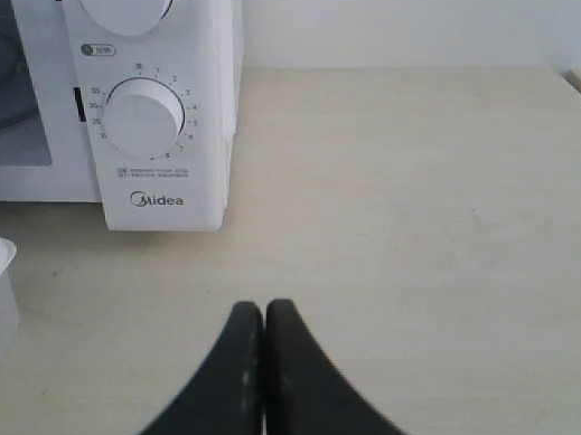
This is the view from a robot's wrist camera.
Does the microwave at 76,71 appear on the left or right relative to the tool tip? For alignment with the microwave at 76,71, the direction of travel is left.
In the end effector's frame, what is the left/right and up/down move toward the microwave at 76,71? To line the gripper up with the microwave at 76,71 in its own frame, it should move 10.4 cm left and 2.6 cm up.
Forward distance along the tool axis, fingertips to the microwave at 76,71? The approach-axis offset between the TCP and the microwave at 76,71 is 22.0 cm.
